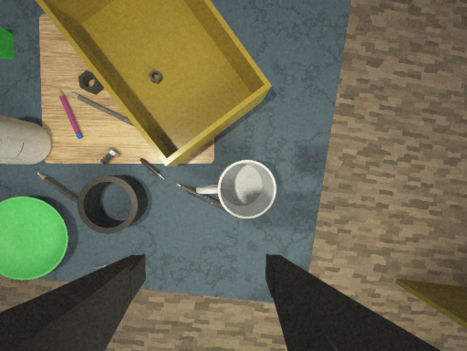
> For the next grasp on the roll of tape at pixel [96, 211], shift left or shift right? Answer in a sentence.
It's left for the roll of tape.
> What lateral correction lines the TCP up with the mug? Tell me briefly.
Should be 4.6 cm to the right.
> The bin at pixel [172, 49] within 80 cm of the fingers' ends?
Yep
> What 3D move, in the hand's own frame, puts the fingertips on the plug? Answer in a sentence.
Head 12.6 cm to the left, 4.3 cm up and 27.5 cm forward.
> Lateral offset direction of the bolt at pixel [109, 155] relative to the TCP: left or right? Tell me briefly.
My answer: left.
> How far across, left or right, is point [316, 84] from the jaws? Answer in a sentence.
It's 18.7 cm to the right.
> Determine the vertical component, in the gripper camera image, of the nut at pixel [153, 74]'s offset from the gripper's pointing line. Tell me briefly.
Roughly 21.1 cm up.
> Along the line the hand is pointing, how far ahead of the fingertips does the marker at pixel [203, 197] lie? Tell me briefly.
27.1 cm.
